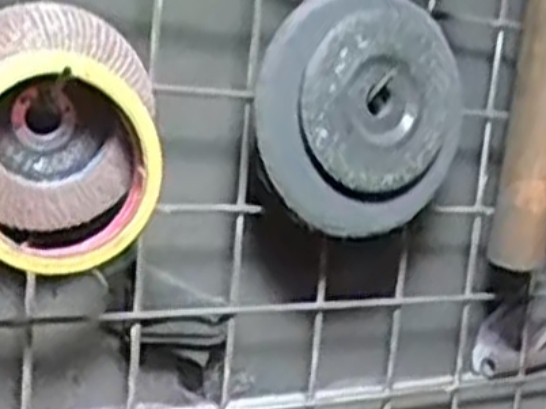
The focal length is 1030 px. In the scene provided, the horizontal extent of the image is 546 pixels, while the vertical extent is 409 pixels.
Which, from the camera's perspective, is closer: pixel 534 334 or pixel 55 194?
pixel 55 194

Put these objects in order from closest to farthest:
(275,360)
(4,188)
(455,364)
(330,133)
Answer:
(4,188) < (330,133) < (275,360) < (455,364)

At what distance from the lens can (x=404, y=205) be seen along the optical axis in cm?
53.8

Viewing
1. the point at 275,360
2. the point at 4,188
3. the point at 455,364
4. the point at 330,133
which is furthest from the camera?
the point at 455,364

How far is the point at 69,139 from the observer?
1.543 ft

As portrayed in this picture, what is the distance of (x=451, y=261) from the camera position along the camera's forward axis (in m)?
0.625

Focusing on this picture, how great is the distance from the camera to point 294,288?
56.0 centimetres

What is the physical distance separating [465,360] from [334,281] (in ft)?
0.424

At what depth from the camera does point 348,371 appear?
0.583 m

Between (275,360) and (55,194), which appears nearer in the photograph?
(55,194)

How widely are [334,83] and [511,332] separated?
0.237 metres

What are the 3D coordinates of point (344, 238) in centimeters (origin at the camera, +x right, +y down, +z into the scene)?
(3.7, 1.7, 52.9)

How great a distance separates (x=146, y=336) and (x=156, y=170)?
9.9cm

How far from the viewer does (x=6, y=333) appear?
19.30 inches

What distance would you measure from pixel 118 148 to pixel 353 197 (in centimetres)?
12.2

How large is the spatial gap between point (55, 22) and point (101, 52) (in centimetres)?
2.3

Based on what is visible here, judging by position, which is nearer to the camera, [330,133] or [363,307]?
[330,133]

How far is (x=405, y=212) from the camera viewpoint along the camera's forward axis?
541mm

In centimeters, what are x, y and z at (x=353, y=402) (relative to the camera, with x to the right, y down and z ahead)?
(4.6, 11.4, 58.6)

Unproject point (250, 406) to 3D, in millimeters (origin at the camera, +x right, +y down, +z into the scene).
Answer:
(-12, 110, 554)

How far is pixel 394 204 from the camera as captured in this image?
0.534 m

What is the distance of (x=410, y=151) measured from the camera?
52.9 centimetres

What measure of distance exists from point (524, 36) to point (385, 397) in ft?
0.728
